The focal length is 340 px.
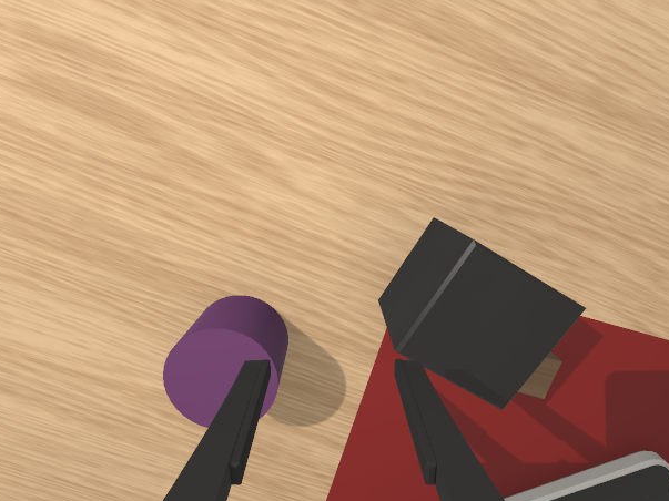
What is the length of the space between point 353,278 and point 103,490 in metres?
0.18

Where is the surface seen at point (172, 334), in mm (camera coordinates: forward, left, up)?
(166, 79, -40)

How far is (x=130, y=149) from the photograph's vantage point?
0.470 ft

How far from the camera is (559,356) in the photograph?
0.557ft

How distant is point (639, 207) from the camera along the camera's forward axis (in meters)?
0.15

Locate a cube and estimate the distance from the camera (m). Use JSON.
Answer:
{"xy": [473, 315], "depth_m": 0.114}

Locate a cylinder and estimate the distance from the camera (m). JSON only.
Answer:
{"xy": [223, 355], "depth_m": 0.132}

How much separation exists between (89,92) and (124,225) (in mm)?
57

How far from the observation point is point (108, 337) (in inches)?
6.54

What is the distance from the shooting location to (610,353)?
0.17 m

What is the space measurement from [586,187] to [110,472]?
276 millimetres

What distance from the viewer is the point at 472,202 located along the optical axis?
0.15 meters

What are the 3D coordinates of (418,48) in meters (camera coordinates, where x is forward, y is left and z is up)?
(0.134, -0.034, 0.082)

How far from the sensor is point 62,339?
166 millimetres

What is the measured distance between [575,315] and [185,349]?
0.454 feet

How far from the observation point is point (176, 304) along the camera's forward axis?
162 millimetres
